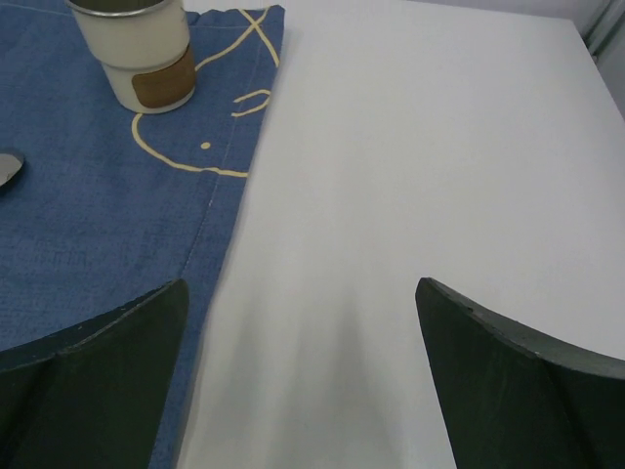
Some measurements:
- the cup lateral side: left
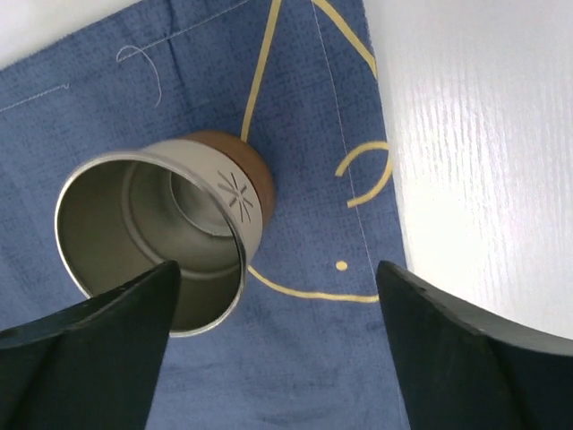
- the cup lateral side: left
